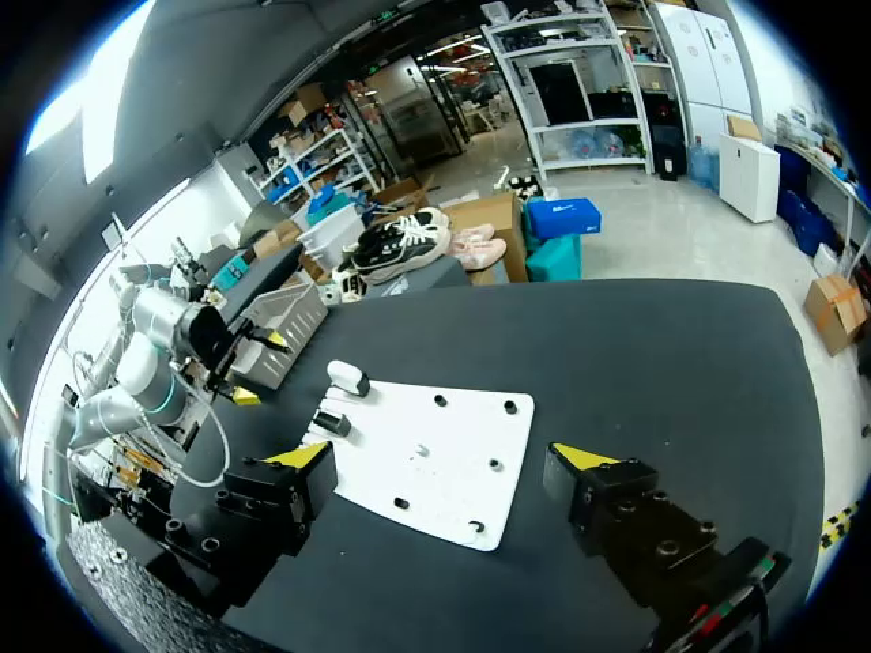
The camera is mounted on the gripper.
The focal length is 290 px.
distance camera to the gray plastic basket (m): 0.53
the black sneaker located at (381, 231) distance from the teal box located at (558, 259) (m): 0.75
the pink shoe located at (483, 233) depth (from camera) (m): 0.97
